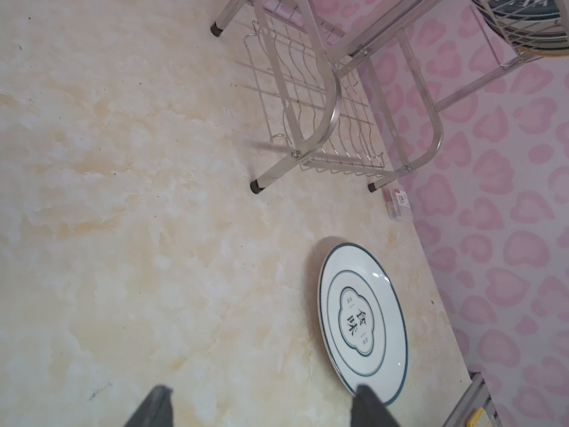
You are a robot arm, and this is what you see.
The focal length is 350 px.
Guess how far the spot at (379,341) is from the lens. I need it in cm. 52 cm
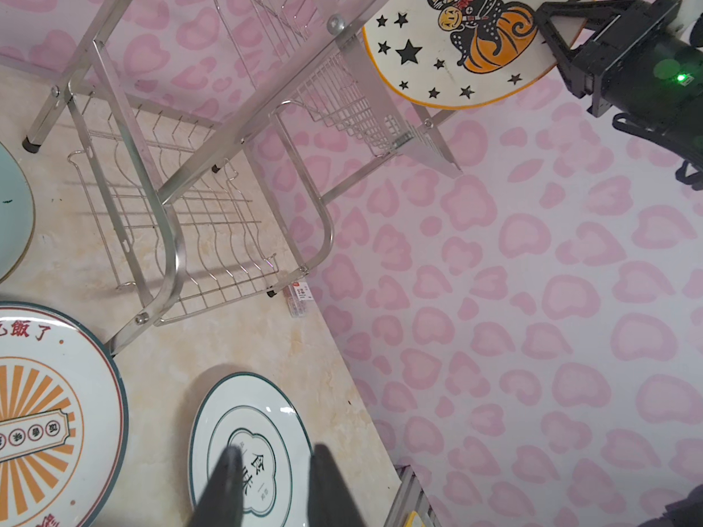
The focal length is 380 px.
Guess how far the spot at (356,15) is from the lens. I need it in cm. 22 cm
